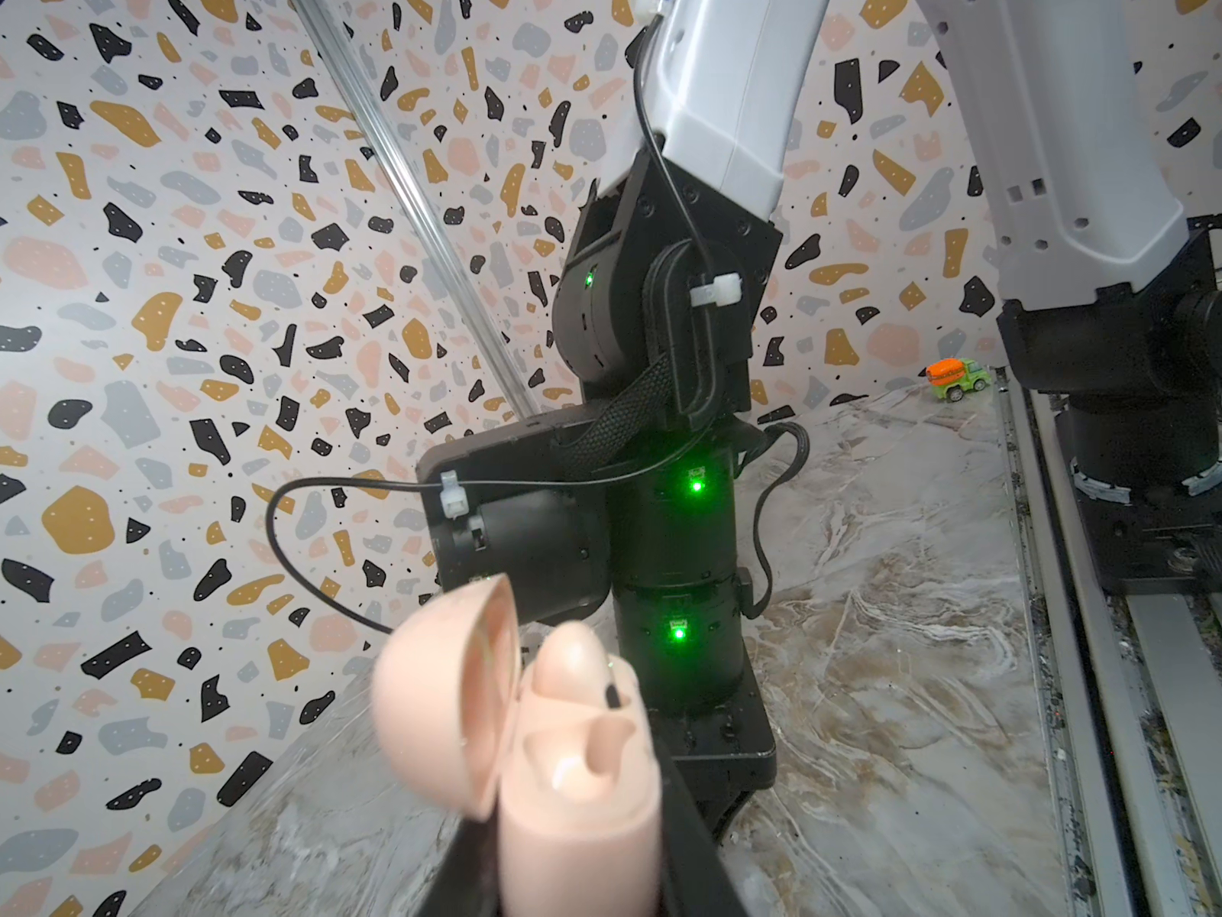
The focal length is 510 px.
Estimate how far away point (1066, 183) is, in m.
0.259
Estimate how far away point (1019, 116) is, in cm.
25.4
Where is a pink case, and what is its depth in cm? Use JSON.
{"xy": [492, 733], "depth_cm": 7.0}
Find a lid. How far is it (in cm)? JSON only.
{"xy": [446, 673], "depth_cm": 6.4}
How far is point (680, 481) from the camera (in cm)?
19.4
